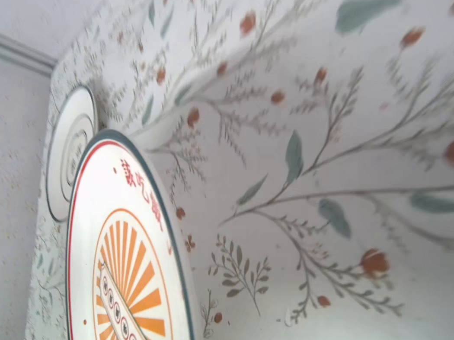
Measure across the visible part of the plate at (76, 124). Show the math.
Physical span ≈ 17.8 cm
Opposite edges: (48, 208), (88, 88)
Span in the image = sqrt((88 - 48)^2 + (208 - 88)^2) = 126 px
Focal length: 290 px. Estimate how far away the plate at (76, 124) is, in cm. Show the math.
Distance = focal length * physical span / span in the image = 290 * 17.8 / 126 = 41.0 cm
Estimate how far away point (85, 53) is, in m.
0.462
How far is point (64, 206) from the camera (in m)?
0.424
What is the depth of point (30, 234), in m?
0.603
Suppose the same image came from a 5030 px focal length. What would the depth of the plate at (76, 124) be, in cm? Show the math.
Distance = focal length * physical span / span in the image = 5030 * 17.8 / 126 = 710.6 cm
